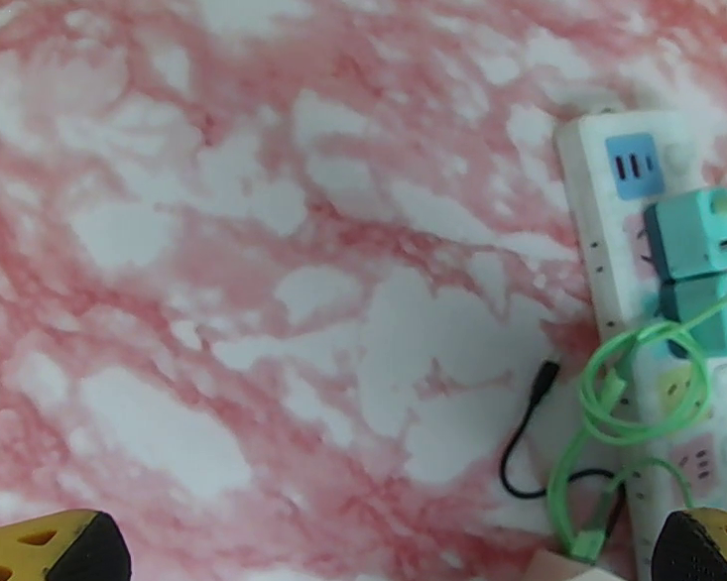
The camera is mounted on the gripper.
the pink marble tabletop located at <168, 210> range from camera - 11.7 in.
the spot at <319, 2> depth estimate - 12.7 in.
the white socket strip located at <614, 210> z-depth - 12.6 in.
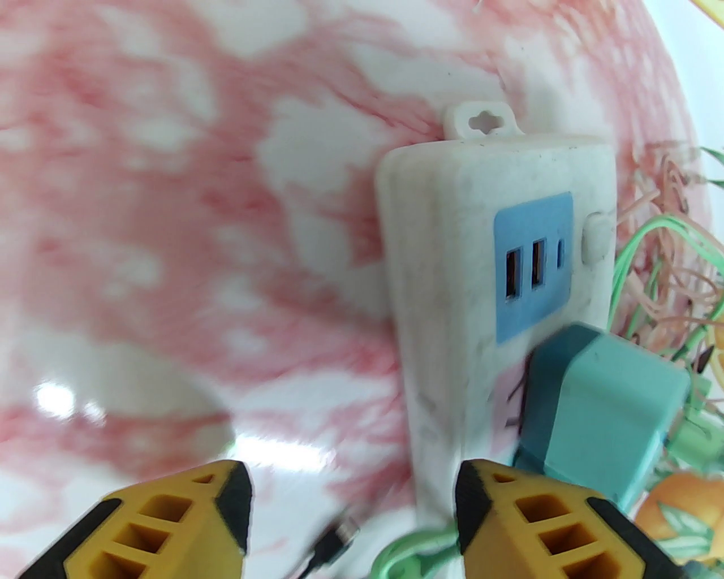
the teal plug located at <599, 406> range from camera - 2.9 in.
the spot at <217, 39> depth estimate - 2.6 in.
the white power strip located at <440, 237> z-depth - 2.9 in.
